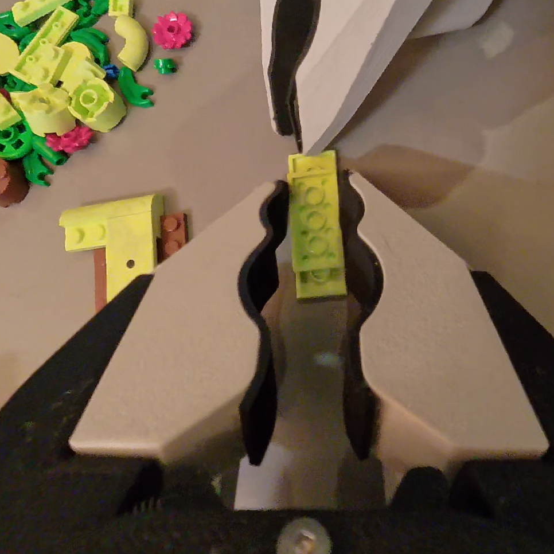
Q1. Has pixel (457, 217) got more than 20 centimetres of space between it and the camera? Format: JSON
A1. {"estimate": false}

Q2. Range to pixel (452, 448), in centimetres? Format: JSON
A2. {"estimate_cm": 6.5}

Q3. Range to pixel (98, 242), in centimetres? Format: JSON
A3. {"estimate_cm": 15.7}

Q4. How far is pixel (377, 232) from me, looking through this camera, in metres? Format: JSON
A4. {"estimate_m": 0.105}

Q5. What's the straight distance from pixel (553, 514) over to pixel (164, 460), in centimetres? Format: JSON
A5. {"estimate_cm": 5.0}

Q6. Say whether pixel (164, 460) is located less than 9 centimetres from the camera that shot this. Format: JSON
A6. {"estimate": true}

